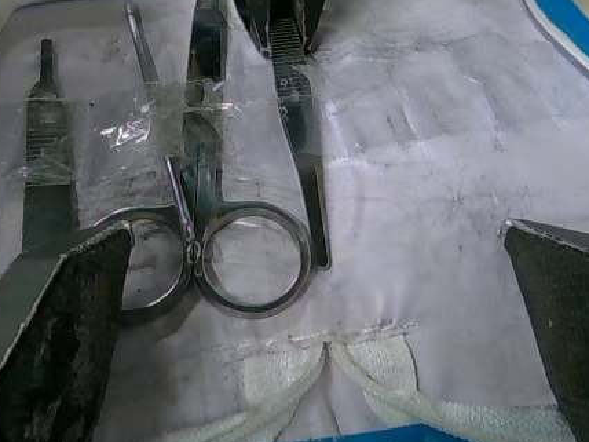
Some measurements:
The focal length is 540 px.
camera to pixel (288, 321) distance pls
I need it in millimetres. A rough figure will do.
Roughly 98 mm
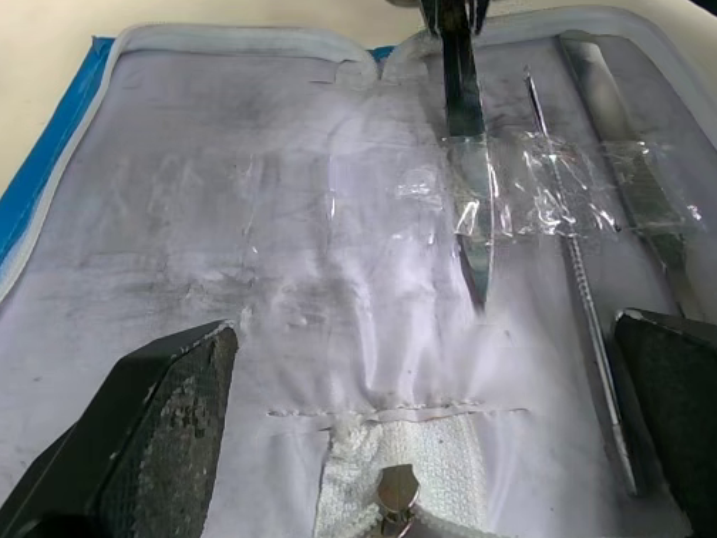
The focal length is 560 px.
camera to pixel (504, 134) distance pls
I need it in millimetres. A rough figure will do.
Roughly 140 mm
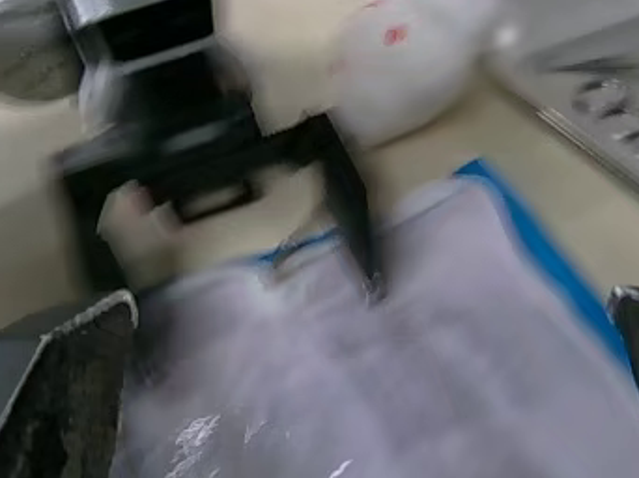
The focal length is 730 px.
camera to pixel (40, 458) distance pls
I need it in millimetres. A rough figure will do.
Roughly 67 mm
